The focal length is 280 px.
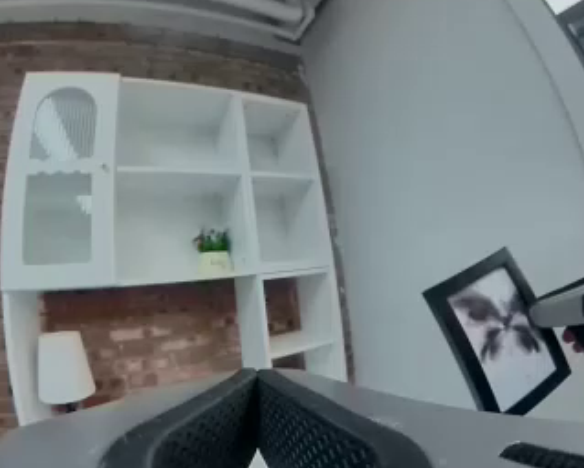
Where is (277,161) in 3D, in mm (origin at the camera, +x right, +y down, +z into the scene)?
(-62, -331, 1239)

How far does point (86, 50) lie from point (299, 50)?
4.080 feet

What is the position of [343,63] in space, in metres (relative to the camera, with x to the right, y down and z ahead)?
(0.290, -0.893, 1.330)

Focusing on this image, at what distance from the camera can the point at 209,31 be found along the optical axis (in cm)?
129.5

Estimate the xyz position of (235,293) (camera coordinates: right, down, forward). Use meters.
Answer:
(-0.228, 0.245, 1.095)

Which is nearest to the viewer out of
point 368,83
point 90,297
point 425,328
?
point 90,297

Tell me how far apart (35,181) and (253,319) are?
761mm

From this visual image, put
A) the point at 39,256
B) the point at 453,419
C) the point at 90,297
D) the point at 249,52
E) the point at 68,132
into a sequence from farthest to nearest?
the point at 249,52 → the point at 90,297 → the point at 68,132 → the point at 39,256 → the point at 453,419

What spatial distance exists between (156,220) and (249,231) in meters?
0.367

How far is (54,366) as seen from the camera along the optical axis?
1.676 feet

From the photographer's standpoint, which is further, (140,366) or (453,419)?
(140,366)

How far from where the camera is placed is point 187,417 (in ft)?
0.216

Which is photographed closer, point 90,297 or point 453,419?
point 453,419

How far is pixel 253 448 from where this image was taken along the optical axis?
0.317ft

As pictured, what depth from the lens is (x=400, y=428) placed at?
67 mm

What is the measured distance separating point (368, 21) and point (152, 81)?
1071 millimetres

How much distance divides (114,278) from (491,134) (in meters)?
1.224

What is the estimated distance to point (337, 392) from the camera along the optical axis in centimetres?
9.0

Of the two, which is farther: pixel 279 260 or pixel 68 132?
pixel 279 260

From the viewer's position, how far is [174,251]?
938 millimetres

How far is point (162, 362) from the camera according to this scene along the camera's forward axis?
0.893 m

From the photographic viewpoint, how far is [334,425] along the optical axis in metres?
0.067

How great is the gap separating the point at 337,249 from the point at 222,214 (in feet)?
2.152
